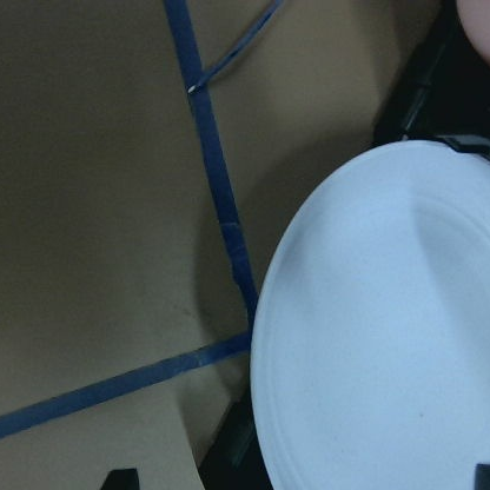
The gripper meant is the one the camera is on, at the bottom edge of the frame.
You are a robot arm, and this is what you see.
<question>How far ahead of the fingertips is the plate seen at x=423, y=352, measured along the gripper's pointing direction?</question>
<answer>11.1 cm</answer>
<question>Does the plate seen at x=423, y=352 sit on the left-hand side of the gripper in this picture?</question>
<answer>no</answer>
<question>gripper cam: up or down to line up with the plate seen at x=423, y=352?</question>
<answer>up</answer>
